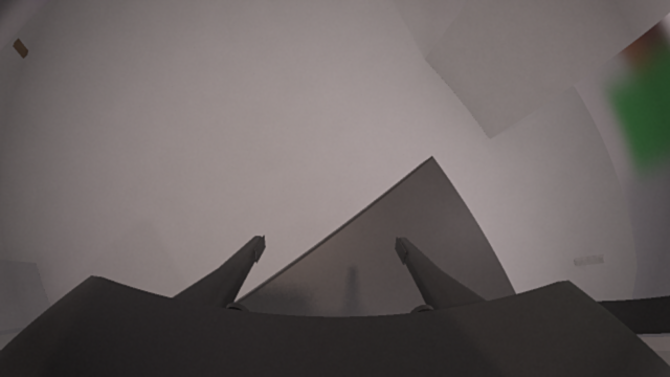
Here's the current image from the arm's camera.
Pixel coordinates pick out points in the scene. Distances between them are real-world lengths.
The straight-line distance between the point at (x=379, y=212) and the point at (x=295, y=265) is ninety-one millimetres.
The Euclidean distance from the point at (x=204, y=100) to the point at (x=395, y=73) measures one thousand nine millimetres.
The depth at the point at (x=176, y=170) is eight hundred sixty-seven millimetres.
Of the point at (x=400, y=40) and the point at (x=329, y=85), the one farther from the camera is the point at (x=400, y=40).
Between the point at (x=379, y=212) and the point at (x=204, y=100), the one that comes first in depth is the point at (x=379, y=212).
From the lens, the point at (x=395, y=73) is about one thousand two hundred forty-seven millimetres away.
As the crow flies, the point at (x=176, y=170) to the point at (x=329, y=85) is eight hundred four millimetres.
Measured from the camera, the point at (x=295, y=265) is one hundred ninety-seven millimetres away.
